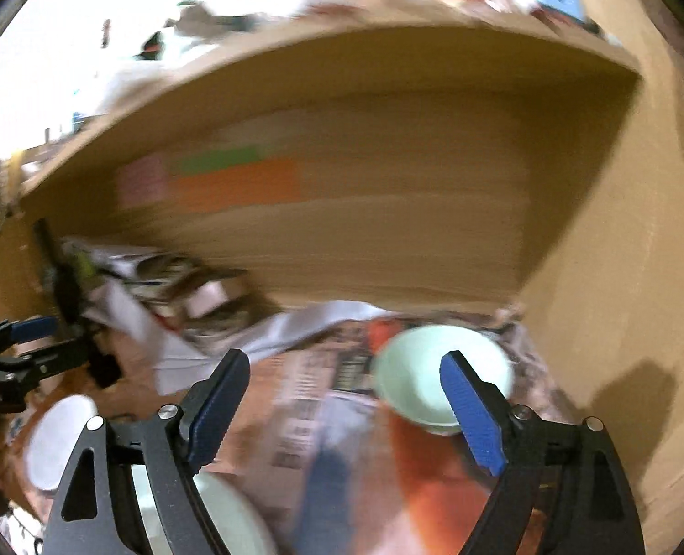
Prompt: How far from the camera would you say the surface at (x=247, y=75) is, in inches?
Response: 6.5 inches

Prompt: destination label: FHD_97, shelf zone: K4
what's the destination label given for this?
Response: The destination label is FHD_97.

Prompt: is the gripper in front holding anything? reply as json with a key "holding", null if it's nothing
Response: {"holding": null}

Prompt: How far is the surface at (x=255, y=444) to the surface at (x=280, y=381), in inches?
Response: 3.9 inches

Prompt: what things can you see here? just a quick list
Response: pale bowls, printed papers, colored paper strips, gripper

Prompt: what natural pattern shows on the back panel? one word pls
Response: woodgrain

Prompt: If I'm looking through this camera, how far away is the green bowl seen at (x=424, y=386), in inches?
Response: 11.8 inches

